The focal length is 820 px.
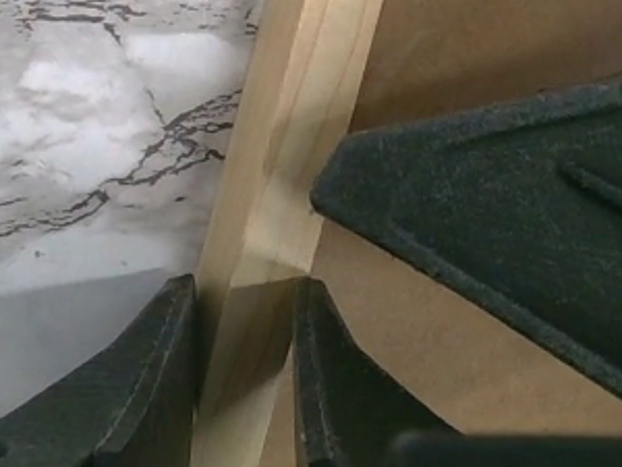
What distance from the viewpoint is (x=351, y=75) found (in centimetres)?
13.8

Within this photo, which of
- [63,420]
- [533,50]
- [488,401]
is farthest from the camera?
[488,401]

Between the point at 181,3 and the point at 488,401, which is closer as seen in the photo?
the point at 181,3

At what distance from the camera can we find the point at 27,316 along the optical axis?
0.136 metres

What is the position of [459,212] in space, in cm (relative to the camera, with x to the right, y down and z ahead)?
(2.1, -0.3, 11.5)

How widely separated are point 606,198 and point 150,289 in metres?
0.079

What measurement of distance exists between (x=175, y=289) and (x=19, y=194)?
3.0 centimetres

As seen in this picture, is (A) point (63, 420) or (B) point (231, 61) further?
(B) point (231, 61)

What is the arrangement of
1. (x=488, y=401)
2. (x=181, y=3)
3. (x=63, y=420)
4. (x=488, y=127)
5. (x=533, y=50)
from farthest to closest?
(x=488, y=401) → (x=533, y=50) → (x=181, y=3) → (x=488, y=127) → (x=63, y=420)

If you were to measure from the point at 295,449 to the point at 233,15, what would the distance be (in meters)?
0.087

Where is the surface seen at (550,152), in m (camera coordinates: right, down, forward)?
(0.032, -0.011, 0.110)

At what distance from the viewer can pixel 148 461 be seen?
0.267 feet

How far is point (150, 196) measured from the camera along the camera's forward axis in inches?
5.54

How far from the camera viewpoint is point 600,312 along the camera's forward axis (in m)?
0.113

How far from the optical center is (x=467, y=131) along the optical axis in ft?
0.372

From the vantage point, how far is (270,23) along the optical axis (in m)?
0.137

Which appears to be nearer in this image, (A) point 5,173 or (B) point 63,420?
(B) point 63,420

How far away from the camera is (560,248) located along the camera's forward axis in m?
0.112

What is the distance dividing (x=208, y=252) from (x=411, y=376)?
5.9 cm

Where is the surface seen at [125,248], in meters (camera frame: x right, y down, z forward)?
(-0.032, 0.002, 0.141)

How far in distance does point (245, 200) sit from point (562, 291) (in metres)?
0.054

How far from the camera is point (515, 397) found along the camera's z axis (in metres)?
0.196
